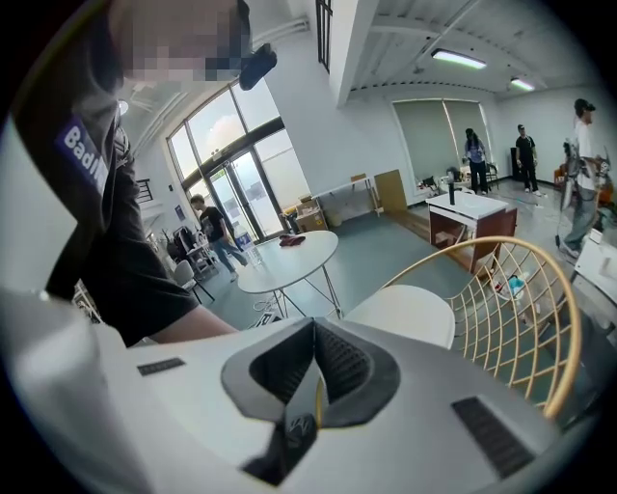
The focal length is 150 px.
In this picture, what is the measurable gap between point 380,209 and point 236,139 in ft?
12.497

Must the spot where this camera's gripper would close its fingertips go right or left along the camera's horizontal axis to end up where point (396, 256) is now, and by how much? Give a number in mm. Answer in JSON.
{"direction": "right", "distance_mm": 875}

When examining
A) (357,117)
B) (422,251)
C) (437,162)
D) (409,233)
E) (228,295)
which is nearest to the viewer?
(422,251)

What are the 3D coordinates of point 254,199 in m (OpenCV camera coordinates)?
(-1.484, -1.182, 3.479)

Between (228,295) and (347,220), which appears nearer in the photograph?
(228,295)

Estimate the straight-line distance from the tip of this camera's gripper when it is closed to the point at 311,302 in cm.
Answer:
128.1

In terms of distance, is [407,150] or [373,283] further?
[407,150]

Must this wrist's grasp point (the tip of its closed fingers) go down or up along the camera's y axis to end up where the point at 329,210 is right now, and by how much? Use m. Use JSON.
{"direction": "up", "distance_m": 0.793}

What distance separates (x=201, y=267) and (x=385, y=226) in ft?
14.567

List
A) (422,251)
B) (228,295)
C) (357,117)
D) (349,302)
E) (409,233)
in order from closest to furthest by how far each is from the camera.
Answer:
(349,302), (422,251), (409,233), (228,295), (357,117)

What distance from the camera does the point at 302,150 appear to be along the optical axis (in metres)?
2.722

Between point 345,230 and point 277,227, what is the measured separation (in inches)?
76.39

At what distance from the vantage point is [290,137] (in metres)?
2.626

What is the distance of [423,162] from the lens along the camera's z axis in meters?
2.738

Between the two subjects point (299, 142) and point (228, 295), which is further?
point (299, 142)

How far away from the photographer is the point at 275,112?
8.536 ft

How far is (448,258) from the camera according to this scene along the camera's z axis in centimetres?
104.1

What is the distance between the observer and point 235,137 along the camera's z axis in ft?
9.344

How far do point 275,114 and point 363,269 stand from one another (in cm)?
373.8

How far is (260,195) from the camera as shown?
343.1 centimetres

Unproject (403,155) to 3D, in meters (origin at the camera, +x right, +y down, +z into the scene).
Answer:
(2.009, -2.000, 2.641)

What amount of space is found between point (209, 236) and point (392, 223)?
2945mm

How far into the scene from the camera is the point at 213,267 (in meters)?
3.387

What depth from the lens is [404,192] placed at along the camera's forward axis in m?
2.948

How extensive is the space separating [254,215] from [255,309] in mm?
2746

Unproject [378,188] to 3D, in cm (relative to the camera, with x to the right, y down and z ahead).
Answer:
(142.5, -124.5, 291.7)

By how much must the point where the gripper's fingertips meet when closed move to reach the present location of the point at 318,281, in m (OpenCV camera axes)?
(0.065, 0.331, 1.429)
